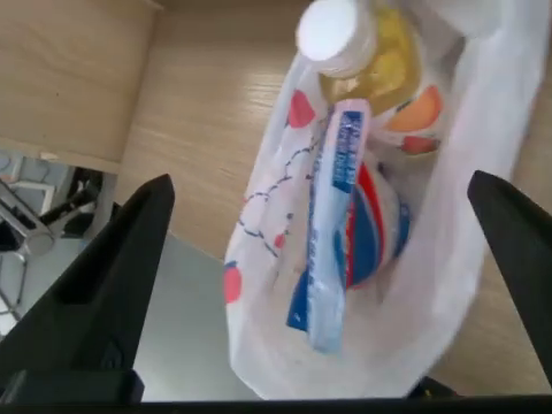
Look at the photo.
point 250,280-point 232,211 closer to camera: point 250,280
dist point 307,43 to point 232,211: 21.2 cm
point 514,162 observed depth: 24.5 cm
